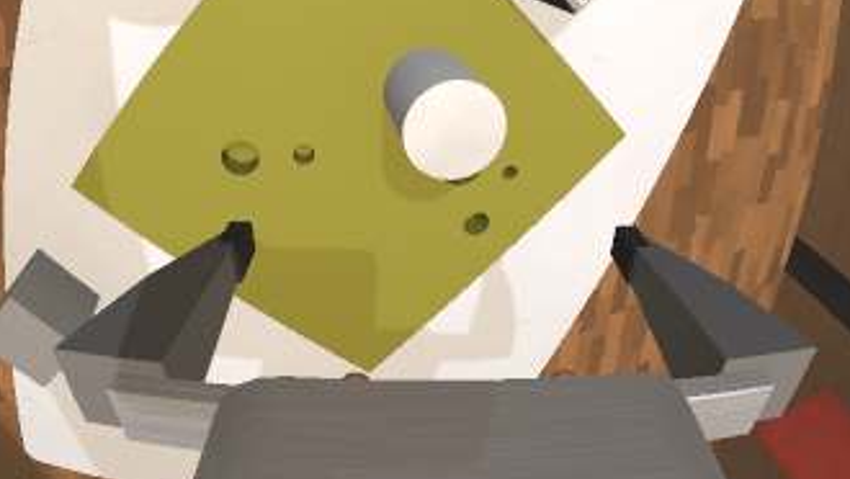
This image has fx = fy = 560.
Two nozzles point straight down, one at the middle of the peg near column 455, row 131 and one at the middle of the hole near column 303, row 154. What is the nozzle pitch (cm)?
5 centimetres
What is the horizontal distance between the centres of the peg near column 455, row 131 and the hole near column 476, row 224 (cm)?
6 centimetres
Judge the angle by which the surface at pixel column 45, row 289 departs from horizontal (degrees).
90 deg
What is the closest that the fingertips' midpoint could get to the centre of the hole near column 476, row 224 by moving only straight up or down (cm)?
5 centimetres
